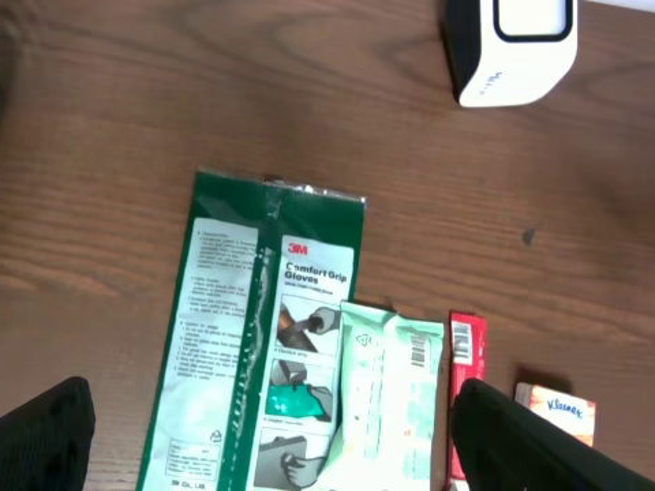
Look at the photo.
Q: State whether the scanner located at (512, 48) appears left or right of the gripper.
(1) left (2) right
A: 2
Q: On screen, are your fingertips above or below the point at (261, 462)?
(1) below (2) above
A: 2
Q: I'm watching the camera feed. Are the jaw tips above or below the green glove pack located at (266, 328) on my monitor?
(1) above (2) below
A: 2
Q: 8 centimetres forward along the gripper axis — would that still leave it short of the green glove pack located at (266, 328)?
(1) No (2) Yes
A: 2
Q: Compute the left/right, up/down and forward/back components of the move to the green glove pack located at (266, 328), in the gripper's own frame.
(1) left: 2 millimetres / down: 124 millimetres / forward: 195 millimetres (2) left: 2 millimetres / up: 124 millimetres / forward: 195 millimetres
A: 1
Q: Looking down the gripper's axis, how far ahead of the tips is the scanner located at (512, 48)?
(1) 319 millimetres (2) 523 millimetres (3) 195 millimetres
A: 1
